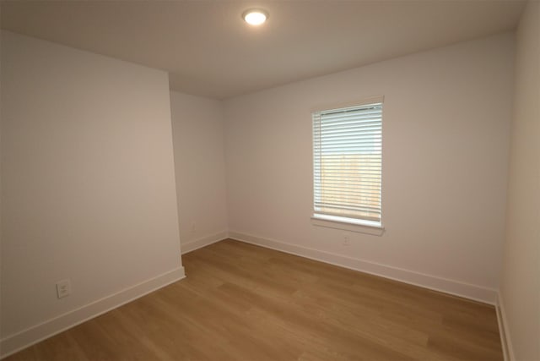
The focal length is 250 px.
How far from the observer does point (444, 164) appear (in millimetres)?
2404

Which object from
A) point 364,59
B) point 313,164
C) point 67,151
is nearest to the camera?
point 67,151

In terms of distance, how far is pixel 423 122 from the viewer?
2490 mm

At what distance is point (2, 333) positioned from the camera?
6.07ft

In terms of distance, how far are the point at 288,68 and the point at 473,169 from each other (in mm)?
2096

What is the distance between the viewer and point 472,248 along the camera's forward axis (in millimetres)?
2334

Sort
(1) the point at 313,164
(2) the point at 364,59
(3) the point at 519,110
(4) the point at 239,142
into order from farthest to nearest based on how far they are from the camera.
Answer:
(4) the point at 239,142
(1) the point at 313,164
(2) the point at 364,59
(3) the point at 519,110

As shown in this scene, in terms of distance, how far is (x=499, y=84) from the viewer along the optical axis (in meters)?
2.12

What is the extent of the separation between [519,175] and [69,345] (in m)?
3.49

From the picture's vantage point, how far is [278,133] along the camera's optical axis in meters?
3.63

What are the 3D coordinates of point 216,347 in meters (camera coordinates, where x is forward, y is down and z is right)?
(1.88, 1.26, -0.40)

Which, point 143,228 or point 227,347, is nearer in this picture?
point 227,347

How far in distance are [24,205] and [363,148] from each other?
3.21 metres

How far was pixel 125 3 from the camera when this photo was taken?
5.19ft

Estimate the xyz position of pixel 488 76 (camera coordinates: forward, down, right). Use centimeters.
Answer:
(216, -90, 189)

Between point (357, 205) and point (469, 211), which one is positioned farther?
point (357, 205)

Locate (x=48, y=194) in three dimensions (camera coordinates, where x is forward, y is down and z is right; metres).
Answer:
(2.05, 0.11, -1.82)

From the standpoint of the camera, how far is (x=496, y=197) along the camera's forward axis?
220 cm

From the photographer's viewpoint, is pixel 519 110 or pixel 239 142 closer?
pixel 519 110

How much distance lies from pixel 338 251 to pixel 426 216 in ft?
3.64

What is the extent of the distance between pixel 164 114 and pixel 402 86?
102 inches

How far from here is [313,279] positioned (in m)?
2.86

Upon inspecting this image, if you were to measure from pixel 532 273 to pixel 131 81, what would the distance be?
3.34 m
